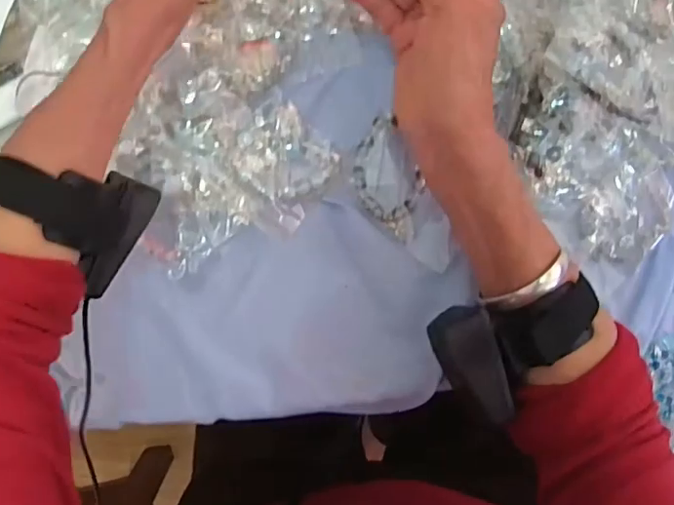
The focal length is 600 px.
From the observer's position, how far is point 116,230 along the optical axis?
29.9 centimetres

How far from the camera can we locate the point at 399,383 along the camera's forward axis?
36.6 centimetres

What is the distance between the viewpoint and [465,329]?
12.25 inches

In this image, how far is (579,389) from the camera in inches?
11.85

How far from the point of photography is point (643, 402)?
0.978ft

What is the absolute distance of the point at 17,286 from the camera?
0.232m

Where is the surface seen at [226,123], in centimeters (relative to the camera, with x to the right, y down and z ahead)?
(-6.8, -8.0, 36.2)

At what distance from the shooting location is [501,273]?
0.313 metres

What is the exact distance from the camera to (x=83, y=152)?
0.836 ft

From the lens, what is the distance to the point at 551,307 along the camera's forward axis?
0.302 meters

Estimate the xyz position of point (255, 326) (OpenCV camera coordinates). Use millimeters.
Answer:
(-50, 46, 372)

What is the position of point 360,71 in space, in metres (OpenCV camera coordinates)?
(0.017, -0.115, 0.373)
